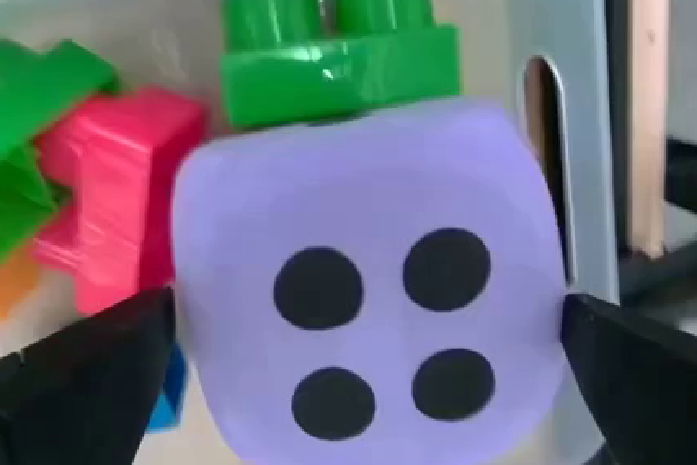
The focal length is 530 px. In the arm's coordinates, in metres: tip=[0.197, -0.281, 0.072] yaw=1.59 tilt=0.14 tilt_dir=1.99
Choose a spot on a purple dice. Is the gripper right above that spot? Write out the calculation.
Purple dice: pixel (368, 235)
Spot straight below the gripper: (372, 310)
Error right in the picture ~ -0.002 m
Error up in the picture ~ 0.017 m
Picture right, in the arm's axes = (cos(yaw), sin(yaw)) = (cos(1.59), sin(1.59)) = (-0.019, 1.000)
Picture up, in the arm's axes = (-sin(yaw), cos(yaw)) = (-1.000, -0.019)
Move = error right * picture right + error up * picture up = -0.002 * (-0.019, 1.000) + 0.017 * (-1.000, -0.019) = (-0.017, -0.002) m
Target = tip + move = (0.197, -0.281) + (-0.017, -0.002) = (0.180, -0.283) m
Length of the move = sqrt((-0.017)**2 + (-0.002)**2) = 0.017 m
Lined up (within 0.02 m)? 0.017 < 0.02, so yes
